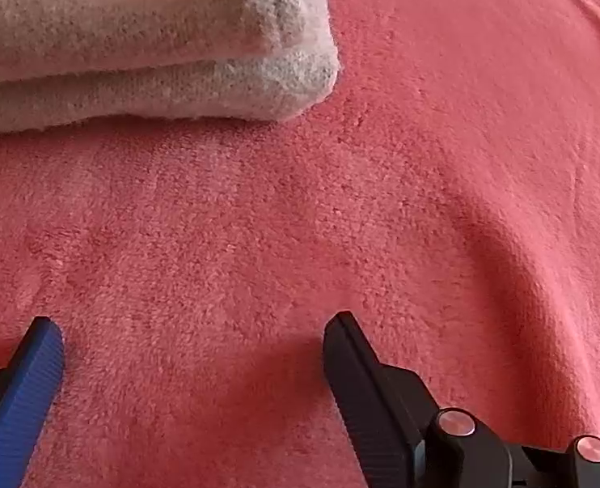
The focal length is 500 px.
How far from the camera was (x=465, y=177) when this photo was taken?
18.3 cm

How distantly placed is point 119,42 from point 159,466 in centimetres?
12.0

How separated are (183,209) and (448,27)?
0.181 meters

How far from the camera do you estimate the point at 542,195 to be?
0.191 meters

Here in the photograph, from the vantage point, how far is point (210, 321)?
136 mm

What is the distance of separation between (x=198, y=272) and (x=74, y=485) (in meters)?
0.070

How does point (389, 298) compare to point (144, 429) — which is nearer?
point (144, 429)

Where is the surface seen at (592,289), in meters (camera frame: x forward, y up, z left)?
(0.166, -0.019, -0.112)

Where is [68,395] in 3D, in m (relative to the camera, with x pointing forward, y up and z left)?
(0.117, -0.041, 0.059)

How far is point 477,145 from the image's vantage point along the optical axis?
0.198 m

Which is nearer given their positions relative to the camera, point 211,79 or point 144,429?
point 144,429

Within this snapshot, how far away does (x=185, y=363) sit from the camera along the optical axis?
0.128 meters

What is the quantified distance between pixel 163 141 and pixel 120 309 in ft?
0.218

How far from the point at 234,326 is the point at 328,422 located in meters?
0.037

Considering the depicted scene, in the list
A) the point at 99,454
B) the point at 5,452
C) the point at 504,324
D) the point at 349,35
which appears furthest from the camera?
the point at 349,35

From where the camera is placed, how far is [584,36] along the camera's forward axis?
0.930 feet

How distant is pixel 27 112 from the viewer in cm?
14.9

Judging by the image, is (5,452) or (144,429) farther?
(144,429)

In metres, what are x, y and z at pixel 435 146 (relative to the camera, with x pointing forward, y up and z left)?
(0.189, 0.037, -0.054)

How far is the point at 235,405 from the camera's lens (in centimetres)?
12.4

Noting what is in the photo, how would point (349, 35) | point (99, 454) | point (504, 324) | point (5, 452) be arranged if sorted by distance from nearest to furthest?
1. point (5, 452)
2. point (99, 454)
3. point (504, 324)
4. point (349, 35)

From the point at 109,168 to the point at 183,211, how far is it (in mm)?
33

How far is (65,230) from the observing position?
0.145m
